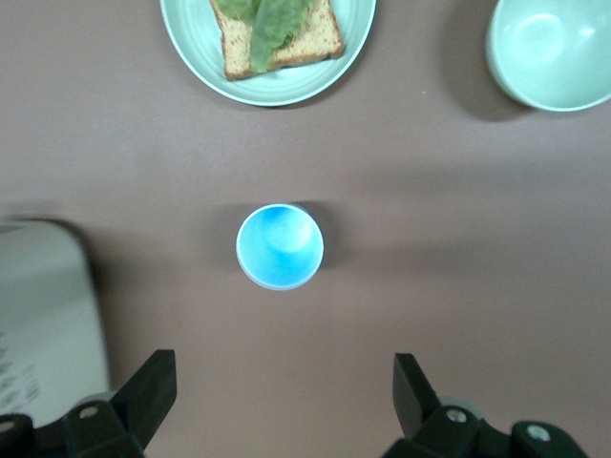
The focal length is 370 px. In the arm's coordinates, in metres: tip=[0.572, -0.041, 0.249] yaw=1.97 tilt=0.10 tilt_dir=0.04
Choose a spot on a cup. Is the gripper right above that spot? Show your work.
Cup: at (279, 243)
Where the gripper would land: (306, 253)
Error right in the picture ≈ -0.031 m
Error up in the picture ≈ 0.007 m
Picture right, in the arm's axes = (cos(yaw), sin(yaw)) = (cos(1.97), sin(1.97)) = (-0.389, 0.921)
Picture up, in the arm's axes = (-sin(yaw), cos(yaw)) = (-0.921, -0.389)
Move = error right × picture right + error up × picture up = -0.031 × (-0.389, 0.921) + 0.007 × (-0.921, -0.389) = (0.006, -0.031) m
Goal = tip + move = (0.572, -0.041) + (0.006, -0.031) = (0.578, -0.072) m
Distance to move = √(0.006² + (-0.031)²) = 0.032 m
Lined up (within 0.02 m)? 0.032 ≥ 0.02, so no
